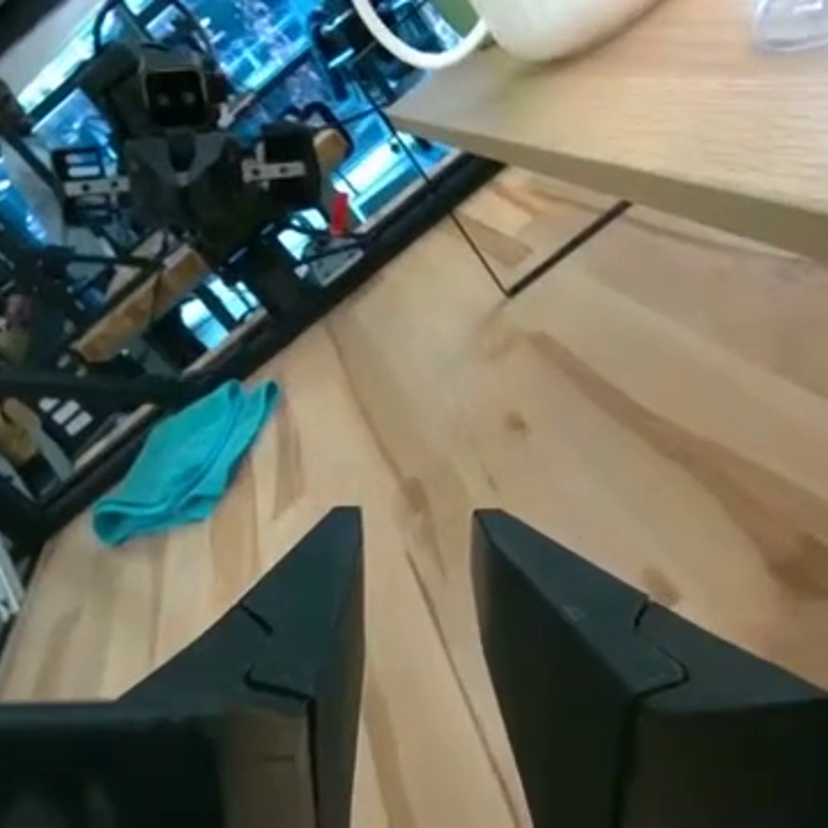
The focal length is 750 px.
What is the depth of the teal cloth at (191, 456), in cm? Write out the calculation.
Actual size: about 16.4 cm
Edges: (129, 540), (244, 387)
Apparent size = sqrt((244 - 129)^2 + (540 - 387)^2) = 191 px
Depth = focal length * actual size / apparent size = 750 * 16.4 / 191 = 64.4 cm
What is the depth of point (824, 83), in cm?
14.4
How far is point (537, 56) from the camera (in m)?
0.271
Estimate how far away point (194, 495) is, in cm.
58.3
